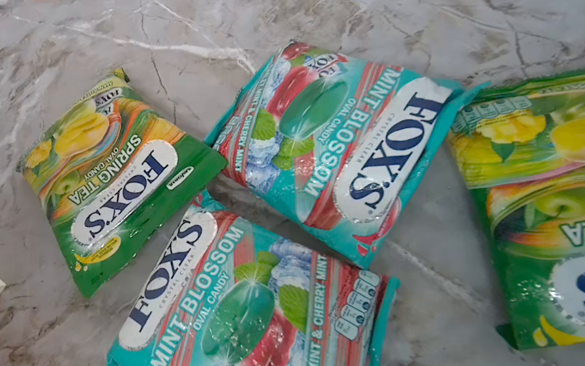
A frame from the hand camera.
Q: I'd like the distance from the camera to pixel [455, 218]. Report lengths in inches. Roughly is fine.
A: The depth is 11 in.
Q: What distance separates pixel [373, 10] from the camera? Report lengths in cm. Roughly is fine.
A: 38 cm from the camera.
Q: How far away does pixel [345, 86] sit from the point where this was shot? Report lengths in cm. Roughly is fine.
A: That's 29 cm.
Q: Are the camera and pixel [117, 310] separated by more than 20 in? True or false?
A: false
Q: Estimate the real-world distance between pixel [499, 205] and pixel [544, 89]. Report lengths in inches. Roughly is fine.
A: Somewhere around 3 in.
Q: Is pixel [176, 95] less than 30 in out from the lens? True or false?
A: true
